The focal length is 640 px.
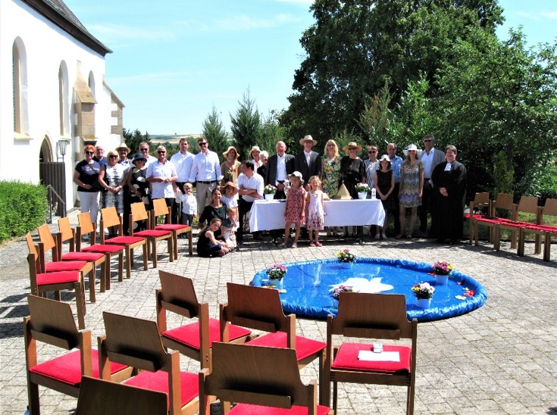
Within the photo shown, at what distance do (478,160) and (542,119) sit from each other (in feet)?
11.8

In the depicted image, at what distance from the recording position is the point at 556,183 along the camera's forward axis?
18984mm

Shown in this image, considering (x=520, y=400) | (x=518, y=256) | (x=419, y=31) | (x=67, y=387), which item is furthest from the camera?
(x=419, y=31)

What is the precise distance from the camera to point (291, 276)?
10789 mm

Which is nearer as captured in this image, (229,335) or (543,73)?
(229,335)

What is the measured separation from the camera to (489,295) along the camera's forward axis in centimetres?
948

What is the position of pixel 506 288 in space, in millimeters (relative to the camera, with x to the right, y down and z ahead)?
(3531, 1261, 9969)

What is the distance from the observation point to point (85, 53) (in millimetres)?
29609

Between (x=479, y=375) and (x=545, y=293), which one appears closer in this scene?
(x=479, y=375)

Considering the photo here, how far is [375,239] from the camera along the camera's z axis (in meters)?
15.0

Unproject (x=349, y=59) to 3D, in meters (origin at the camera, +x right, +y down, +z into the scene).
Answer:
(4.52, -9.40, 40.84)

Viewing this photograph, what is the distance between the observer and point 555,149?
49.3 ft

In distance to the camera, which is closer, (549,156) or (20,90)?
(549,156)

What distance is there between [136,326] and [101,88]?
29.4 meters

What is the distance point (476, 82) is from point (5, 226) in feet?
38.0

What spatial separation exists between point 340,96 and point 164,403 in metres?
39.6

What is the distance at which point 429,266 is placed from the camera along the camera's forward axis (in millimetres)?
11312

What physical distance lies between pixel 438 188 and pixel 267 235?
414cm

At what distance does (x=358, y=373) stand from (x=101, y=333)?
12.1ft

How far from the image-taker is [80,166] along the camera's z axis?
14430 millimetres

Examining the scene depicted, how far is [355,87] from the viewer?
40406 millimetres

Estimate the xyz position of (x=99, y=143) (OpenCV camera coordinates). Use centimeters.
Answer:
(-895, -320, 3222)

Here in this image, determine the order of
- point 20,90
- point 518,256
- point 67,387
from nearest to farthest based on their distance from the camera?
point 67,387 < point 518,256 < point 20,90
